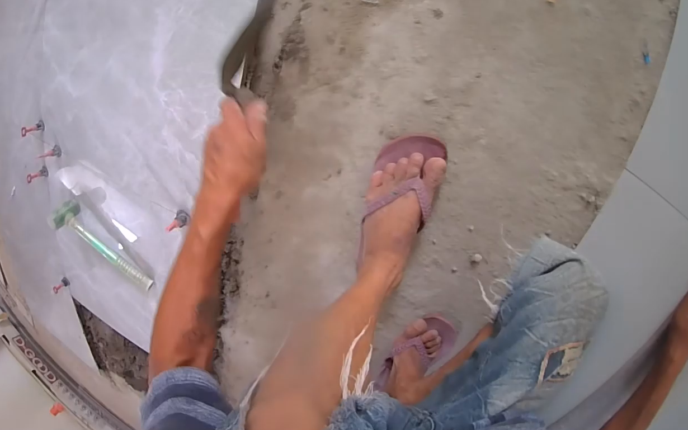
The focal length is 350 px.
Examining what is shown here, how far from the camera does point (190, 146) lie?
52.7cm

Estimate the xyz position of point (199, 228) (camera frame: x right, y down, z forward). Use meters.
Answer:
(-0.152, 0.017, 0.342)

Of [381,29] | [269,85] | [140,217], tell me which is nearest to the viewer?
[381,29]

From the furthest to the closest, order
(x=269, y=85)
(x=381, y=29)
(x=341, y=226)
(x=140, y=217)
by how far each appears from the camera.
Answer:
1. (x=140, y=217)
2. (x=341, y=226)
3. (x=269, y=85)
4. (x=381, y=29)

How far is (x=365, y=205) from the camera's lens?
52.6cm

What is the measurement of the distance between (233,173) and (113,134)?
0.418m

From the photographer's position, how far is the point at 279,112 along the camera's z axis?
1.658 feet

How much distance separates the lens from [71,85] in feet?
1.700

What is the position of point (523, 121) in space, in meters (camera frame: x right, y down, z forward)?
(0.260, -0.126, 0.433)

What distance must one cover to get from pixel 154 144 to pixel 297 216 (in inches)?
11.59

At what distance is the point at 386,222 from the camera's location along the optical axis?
493 mm

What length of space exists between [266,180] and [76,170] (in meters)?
0.514

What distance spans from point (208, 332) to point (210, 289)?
51 mm

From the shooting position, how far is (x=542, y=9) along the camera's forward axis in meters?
0.358

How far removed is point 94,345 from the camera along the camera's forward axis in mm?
1097

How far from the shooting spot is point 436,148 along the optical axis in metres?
0.464

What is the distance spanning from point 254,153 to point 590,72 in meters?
0.484

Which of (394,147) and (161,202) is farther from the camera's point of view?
(161,202)

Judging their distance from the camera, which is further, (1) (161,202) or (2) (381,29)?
(1) (161,202)

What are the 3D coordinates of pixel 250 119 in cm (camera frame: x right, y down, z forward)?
(-10.7, -11.0, 37.8)

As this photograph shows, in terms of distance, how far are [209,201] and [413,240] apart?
29.6 centimetres

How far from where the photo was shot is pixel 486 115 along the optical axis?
441 millimetres
